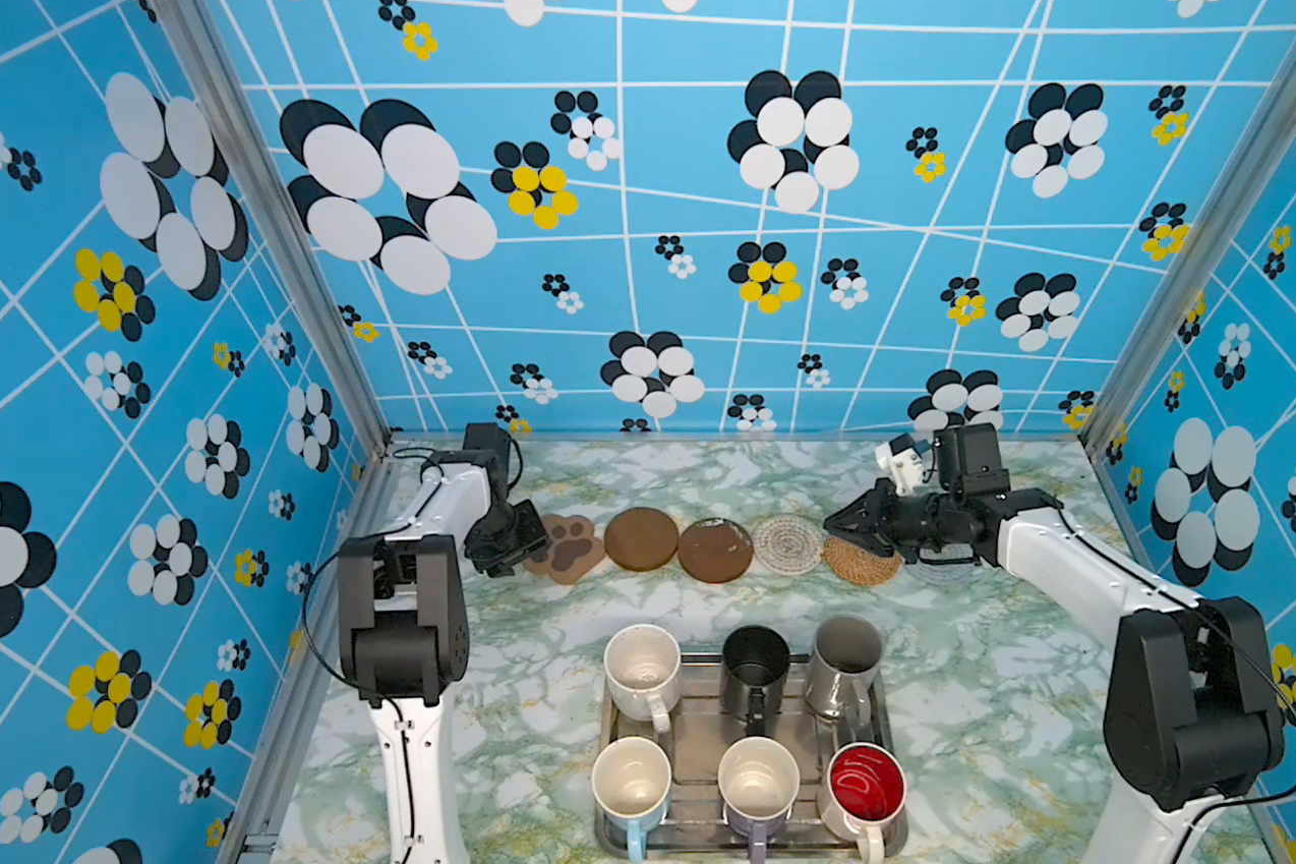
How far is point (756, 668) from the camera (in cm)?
94.4
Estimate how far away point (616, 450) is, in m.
1.224
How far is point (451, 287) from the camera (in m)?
1.063
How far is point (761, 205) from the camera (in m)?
0.969
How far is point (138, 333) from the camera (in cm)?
74.4
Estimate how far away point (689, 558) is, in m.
1.080
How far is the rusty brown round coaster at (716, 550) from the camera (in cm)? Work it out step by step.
Real size ≈ 11.0 cm
Opposite edges: (678, 550), (754, 550)
Size in the image = 754 - 678 = 76 px
Focal length ≈ 750 px
Depth = focal length * real size / size in the image = 750 * 11.0 / 76 = 108.6 cm
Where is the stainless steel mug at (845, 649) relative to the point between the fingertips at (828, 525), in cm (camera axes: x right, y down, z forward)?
1.2, 14.4, -4.8
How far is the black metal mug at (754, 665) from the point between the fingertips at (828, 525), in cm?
19.8
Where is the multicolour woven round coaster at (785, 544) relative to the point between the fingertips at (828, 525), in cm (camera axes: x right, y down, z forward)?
-3.3, 3.2, 15.6
